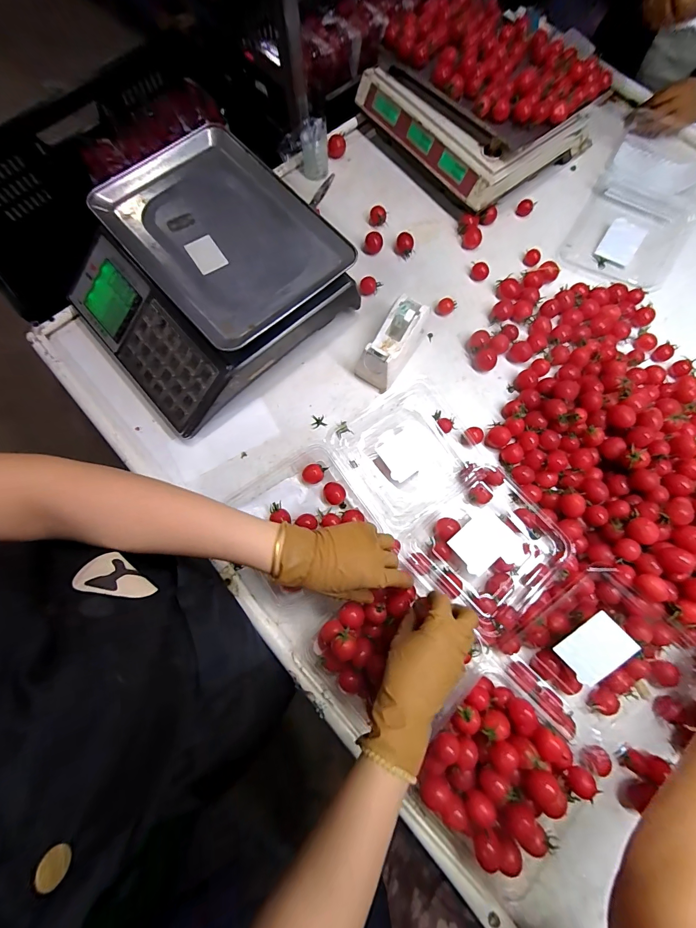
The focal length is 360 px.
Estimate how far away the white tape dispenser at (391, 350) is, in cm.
56.6
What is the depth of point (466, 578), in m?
0.45
